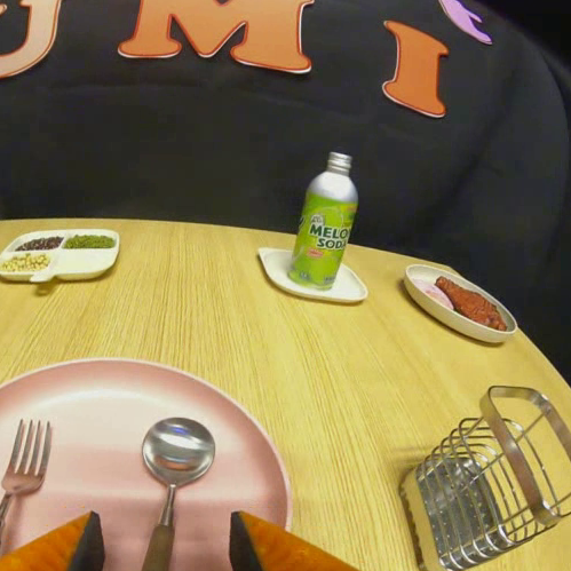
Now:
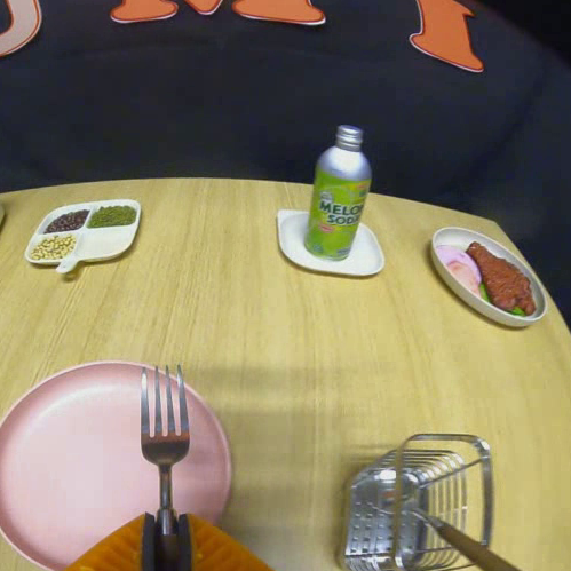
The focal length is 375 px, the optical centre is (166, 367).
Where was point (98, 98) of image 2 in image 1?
[83, 136]
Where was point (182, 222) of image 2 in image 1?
[162, 253]
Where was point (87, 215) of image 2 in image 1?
[61, 240]
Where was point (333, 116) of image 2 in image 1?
[303, 168]
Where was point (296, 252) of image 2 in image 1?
[283, 281]
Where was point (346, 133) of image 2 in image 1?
[337, 157]
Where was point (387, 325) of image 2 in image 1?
[384, 342]
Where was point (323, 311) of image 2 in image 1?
[321, 330]
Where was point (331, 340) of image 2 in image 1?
[337, 354]
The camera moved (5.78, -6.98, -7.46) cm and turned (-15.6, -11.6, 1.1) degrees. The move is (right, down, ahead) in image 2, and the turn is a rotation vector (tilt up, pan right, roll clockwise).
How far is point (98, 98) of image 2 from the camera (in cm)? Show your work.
Same point in image 1: (83, 136)
Lens distortion: too large to triangulate
Depth by eye: about 51.0 cm
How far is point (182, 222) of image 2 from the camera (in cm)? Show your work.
Same point in image 1: (162, 253)
Lens distortion: too large to triangulate
Depth by eye: about 49.5 cm
